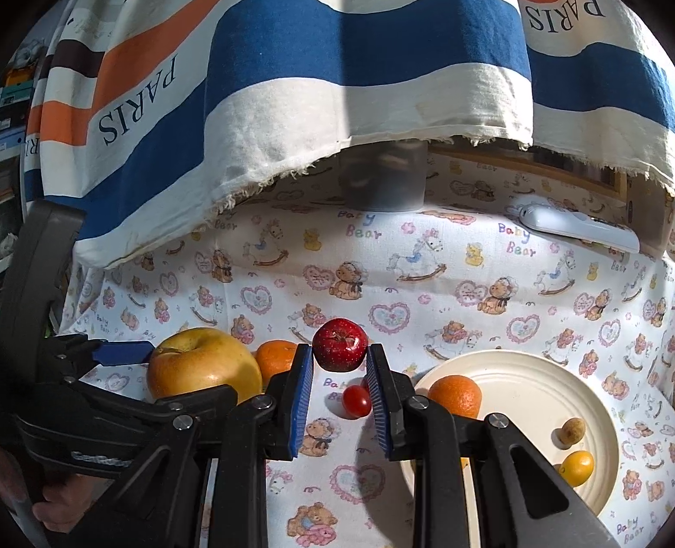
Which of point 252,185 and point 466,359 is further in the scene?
point 466,359

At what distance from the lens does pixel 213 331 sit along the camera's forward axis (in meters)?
0.183

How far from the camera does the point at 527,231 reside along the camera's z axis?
0.173m

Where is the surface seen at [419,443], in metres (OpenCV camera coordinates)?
(0.023, 0.048, 0.062)

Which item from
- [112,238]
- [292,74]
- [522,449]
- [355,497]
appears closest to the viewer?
[522,449]

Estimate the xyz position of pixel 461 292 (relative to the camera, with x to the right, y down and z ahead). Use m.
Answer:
(0.103, 0.015, 0.203)

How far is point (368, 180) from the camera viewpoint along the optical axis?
0.206m

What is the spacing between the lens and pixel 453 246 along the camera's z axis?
7.46 inches

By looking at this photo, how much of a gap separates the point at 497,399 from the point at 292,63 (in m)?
0.270

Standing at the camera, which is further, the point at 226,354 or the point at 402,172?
the point at 402,172

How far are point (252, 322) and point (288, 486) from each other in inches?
6.73

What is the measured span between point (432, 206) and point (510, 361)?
0.165 m

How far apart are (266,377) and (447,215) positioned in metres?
0.195

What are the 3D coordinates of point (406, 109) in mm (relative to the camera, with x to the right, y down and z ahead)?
(44, -106, 143)

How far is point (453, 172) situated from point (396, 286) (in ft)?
0.555

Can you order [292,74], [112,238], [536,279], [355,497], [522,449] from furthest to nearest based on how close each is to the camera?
[112,238] > [536,279] > [355,497] > [292,74] > [522,449]

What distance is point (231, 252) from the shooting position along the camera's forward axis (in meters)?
0.239

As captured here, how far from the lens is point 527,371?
191mm

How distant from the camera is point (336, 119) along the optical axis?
0.442 feet

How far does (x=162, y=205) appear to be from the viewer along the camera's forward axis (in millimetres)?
176

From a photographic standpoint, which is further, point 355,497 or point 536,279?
point 536,279

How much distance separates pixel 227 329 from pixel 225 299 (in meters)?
0.034

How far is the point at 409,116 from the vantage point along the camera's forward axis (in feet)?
0.473
